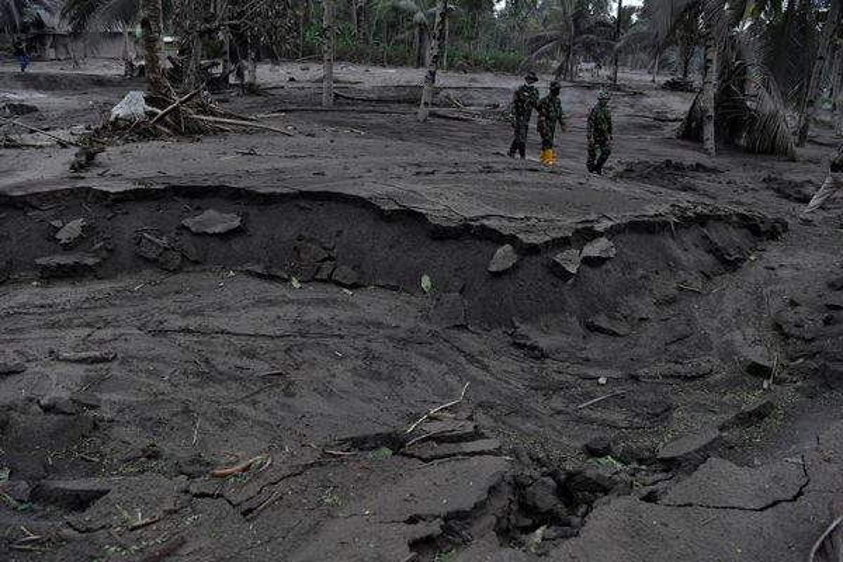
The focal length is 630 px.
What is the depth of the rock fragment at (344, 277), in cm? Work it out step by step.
Endpoints: (331, 275), (359, 275)
True span: about 29.1 cm
Apparent span = 359 - 331 = 28 px
Depth = focal length * true span / apparent span = 630 * 29.1 / 28 = 654.8 cm
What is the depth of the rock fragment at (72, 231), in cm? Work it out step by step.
Endpoints: (57, 241), (86, 222)
True span: about 36.7 cm
Apparent span = sqrt((86 - 57)^2 + (241 - 222)^2) = 35 px
Depth = focal length * true span / apparent span = 630 * 36.7 / 35 = 660.6 cm
